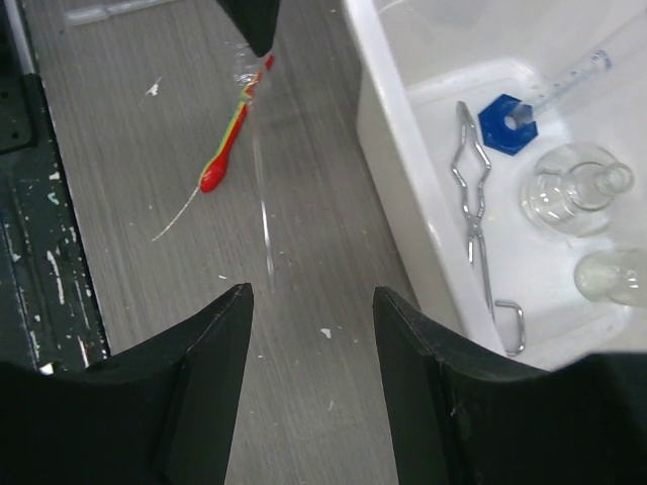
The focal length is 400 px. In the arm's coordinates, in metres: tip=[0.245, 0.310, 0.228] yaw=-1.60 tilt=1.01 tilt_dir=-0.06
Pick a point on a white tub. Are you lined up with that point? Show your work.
White tub: at (432, 55)
Spot straight below the gripper: (305, 297)
Gap right in the image ≈ 0.106 m
Gap up in the image ≈ 0.200 m
Image right, in the arm's axes = (cos(yaw), sin(yaw)) = (cos(-1.60), sin(-1.60)) = (-0.029, -1.000)
Image up, in the arm's axes = (-sin(yaw), cos(yaw)) = (1.000, -0.029)
Move = gap right · image right + gap up · image up = 0.106 · (-0.029, -1.000) + 0.200 · (1.000, -0.029) = (0.197, -0.112) m
Goal = tip + move = (0.245, 0.310) + (0.197, -0.112) = (0.442, 0.198) m
Length of the move = √(0.197² + (-0.112)²) = 0.227 m
Lined up (within 0.02 m)? 0.227 ≥ 0.02, so no
